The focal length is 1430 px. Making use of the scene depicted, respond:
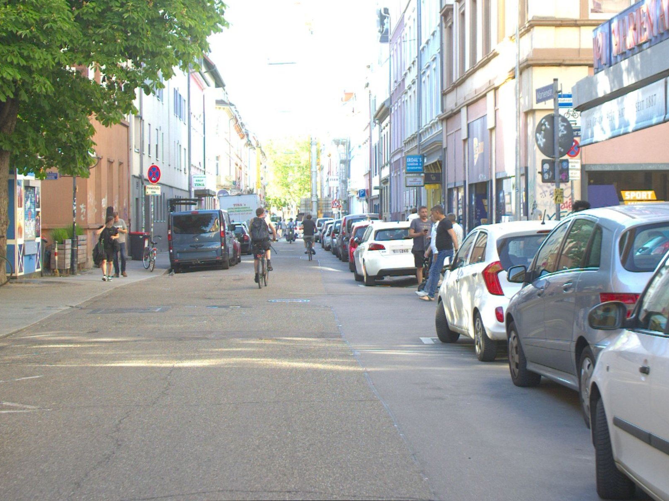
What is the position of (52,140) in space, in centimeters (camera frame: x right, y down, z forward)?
(-623, -242, 3156)

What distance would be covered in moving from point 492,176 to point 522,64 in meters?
5.94

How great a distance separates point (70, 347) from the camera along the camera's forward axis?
57.0 ft

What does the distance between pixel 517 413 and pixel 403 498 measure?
3.76 m

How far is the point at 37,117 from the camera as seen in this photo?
105 ft

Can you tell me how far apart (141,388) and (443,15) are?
154 ft

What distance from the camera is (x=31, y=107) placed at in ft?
104

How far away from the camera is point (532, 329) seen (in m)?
12.7

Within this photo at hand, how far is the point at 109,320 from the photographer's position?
22.0 m

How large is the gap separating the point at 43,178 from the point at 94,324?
15.0 meters

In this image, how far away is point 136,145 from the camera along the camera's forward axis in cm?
5279

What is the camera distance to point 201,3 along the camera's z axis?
93.7 feet

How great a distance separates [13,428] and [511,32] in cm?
2935

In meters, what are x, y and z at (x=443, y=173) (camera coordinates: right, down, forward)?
(3.97, -2.78, 51.99)

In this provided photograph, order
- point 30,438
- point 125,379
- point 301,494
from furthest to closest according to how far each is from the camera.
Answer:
point 125,379, point 30,438, point 301,494

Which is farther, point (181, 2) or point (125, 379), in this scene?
point (181, 2)

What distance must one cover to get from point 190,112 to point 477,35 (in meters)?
32.6

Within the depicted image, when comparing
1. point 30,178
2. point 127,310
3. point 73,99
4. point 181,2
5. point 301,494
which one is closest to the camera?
point 301,494

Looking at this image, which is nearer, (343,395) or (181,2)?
(343,395)

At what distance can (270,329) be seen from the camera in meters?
19.7

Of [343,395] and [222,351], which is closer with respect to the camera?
[343,395]

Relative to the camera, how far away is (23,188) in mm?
34448

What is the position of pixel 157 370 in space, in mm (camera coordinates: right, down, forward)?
(-1797, 1208, 14518)
